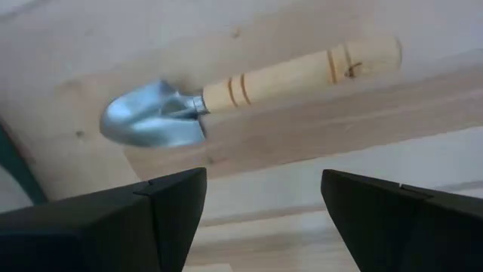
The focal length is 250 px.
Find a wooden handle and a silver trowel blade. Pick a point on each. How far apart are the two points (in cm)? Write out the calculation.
Wooden handle: at (359, 59), depth ≈ 10.1 cm
Silver trowel blade: at (149, 118), depth ≈ 14.2 cm
Difference across the image ≈ 10.4 cm
Depth difference = 14.2 - 10.1 = 4.1 cm
Straight-line distance = √(difference across the image² + depth difference²) = √(10.4² + 4.1²) = 11.2 cm
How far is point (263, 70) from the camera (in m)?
0.124
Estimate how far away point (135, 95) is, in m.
0.139
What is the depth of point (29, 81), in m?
0.157
